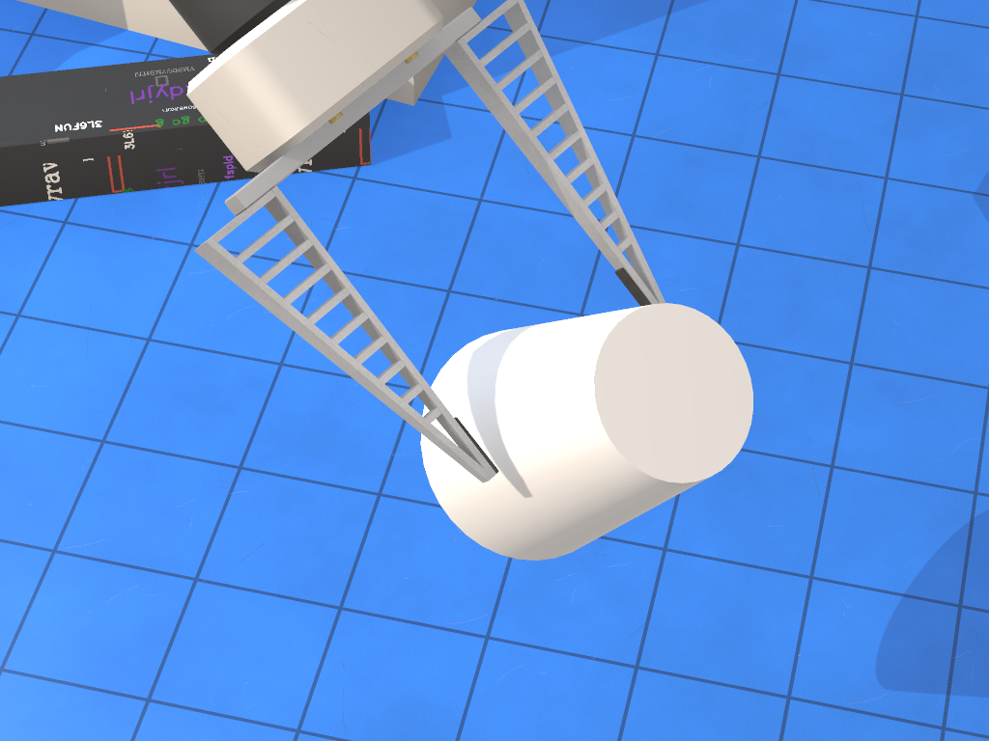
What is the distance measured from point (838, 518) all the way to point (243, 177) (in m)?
0.321

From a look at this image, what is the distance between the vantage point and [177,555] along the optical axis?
3.288 ft

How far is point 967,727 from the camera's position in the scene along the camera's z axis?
3.124 feet

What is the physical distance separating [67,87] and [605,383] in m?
0.463

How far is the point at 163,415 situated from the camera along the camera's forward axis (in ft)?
3.450

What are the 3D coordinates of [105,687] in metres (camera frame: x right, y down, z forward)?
(-0.149, 0.122, 0.959)

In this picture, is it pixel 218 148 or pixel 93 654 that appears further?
pixel 218 148

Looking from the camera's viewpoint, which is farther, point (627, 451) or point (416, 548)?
point (416, 548)

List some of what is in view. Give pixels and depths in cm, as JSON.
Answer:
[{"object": "cup", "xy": [587, 424], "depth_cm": 75.4}]

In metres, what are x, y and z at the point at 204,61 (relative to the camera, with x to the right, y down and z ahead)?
(-0.133, -0.142, 1.146)

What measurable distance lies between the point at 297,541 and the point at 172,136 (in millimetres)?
217

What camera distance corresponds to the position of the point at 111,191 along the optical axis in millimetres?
1138

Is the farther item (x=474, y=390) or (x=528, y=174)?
(x=528, y=174)

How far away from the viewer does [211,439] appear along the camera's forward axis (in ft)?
3.422

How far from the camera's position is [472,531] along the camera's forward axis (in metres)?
0.831

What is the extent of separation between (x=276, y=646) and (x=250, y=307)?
18.3cm

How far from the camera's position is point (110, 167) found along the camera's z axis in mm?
1127

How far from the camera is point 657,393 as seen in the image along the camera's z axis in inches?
29.88
